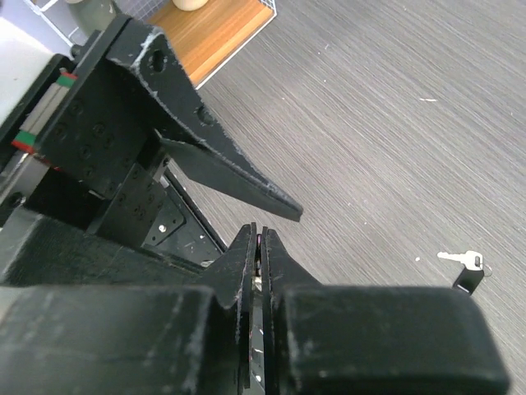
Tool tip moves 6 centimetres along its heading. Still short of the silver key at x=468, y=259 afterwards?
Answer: Yes.
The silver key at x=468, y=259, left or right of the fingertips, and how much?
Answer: Right: 10.4 inches.
